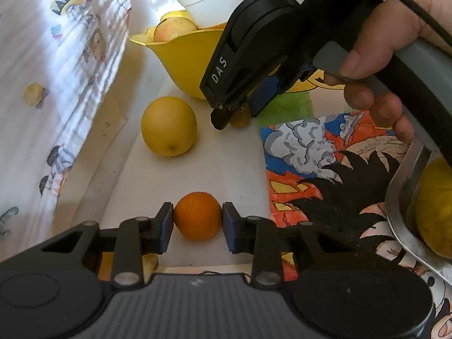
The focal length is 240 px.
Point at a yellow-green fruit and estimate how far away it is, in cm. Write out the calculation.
Location: (169, 123)
Endpoints: (168, 96), (168, 156)
Size in the image = 156 - 96 = 60 px
Physical size ≈ 5.5 cm
Distance = focal length · physical size / size in the image = 240 · 5.5 / 60 = 22.0 cm
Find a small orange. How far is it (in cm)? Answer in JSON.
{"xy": [198, 214], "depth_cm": 14.1}
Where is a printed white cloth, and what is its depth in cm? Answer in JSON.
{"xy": [34, 5], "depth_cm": 11.6}
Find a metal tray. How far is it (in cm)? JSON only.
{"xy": [401, 193], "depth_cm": 11.8}
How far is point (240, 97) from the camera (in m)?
0.164
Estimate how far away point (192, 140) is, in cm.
22.2
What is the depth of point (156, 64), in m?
0.335
